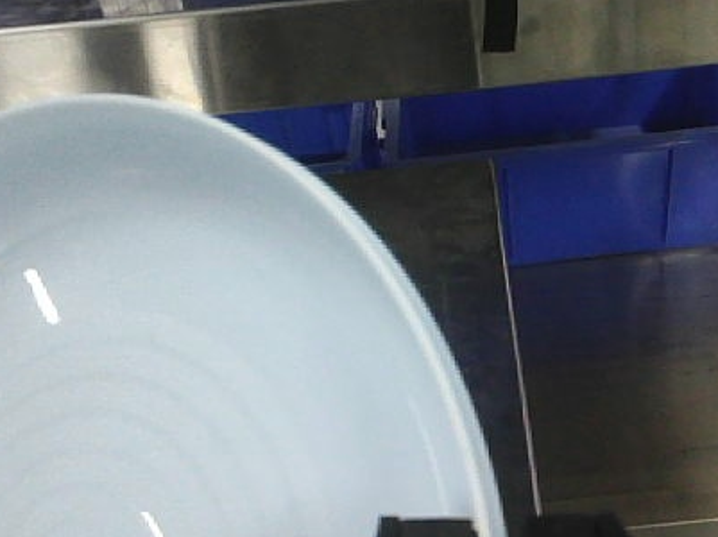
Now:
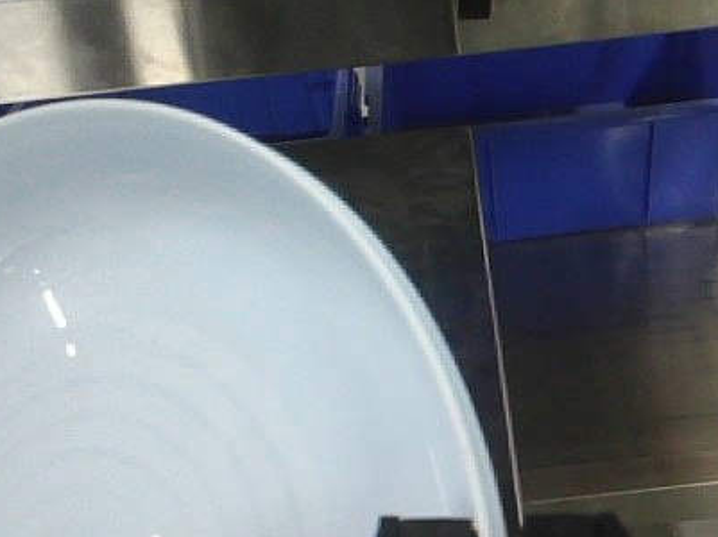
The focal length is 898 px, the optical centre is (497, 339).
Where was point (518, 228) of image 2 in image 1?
[534, 252]
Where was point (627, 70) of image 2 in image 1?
[646, 95]
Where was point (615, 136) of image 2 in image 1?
[632, 162]
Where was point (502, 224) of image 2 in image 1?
[518, 249]
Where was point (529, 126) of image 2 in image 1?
[546, 151]
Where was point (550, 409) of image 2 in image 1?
[566, 438]
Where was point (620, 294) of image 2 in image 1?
[637, 321]
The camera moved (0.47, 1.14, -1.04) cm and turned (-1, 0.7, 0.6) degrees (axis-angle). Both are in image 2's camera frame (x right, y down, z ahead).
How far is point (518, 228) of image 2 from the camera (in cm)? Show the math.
Same point in image 1: (534, 252)
Lens distortion: small
Without the rotation = (534, 252) rotated by (1, -0.7, -0.6) degrees = (522, 236)
Parallax in y = 236 − 228 = 8 px, too small to triangulate
Depth ≈ 114.7 cm
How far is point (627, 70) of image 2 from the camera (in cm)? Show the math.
Same point in image 1: (646, 95)
Lens distortion: small
Without the rotation = (646, 95) rotated by (1, -0.7, -0.6) degrees = (633, 77)
Parallax in y = 77 − 70 = 7 px, too small to triangulate
Depth ≈ 117.7 cm
